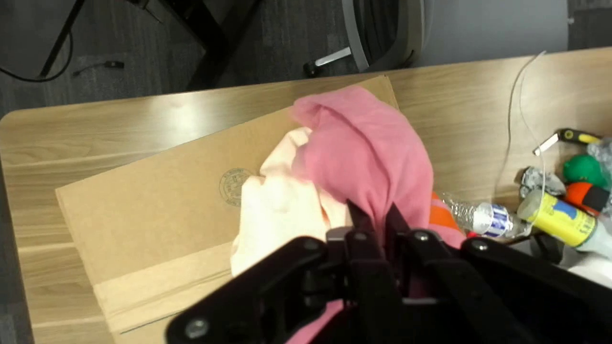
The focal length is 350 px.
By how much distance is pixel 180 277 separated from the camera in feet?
1.52

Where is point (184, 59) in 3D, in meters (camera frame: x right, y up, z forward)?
(-0.496, 0.459, 1.413)

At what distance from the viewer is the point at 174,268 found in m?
0.46

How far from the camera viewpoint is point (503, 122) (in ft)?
2.39

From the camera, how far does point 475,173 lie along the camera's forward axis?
2.418 feet

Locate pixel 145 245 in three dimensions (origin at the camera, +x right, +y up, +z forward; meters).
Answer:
(-0.212, -0.094, 0.459)

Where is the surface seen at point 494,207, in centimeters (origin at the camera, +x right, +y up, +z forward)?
(37.5, -6.7, 70.4)

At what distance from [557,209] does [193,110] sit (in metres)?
0.74

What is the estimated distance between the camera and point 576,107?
73.0 centimetres

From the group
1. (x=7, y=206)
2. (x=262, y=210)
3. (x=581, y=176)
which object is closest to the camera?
(x=262, y=210)

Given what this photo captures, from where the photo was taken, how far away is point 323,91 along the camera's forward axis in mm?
713

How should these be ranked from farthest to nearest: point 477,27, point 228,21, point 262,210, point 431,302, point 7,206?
1. point 7,206
2. point 228,21
3. point 477,27
4. point 262,210
5. point 431,302

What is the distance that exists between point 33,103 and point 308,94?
1.31 m

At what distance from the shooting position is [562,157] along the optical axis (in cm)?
73.6

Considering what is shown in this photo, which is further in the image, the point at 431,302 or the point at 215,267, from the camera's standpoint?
the point at 215,267

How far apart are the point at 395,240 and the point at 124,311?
45.5 cm

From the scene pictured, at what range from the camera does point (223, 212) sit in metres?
0.46

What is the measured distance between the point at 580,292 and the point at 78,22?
5.723ft

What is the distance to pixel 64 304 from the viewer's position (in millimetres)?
731

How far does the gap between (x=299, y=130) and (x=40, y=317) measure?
2.373 feet

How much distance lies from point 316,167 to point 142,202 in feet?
1.19

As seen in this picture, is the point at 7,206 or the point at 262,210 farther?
the point at 7,206

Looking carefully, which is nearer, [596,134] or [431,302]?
[431,302]
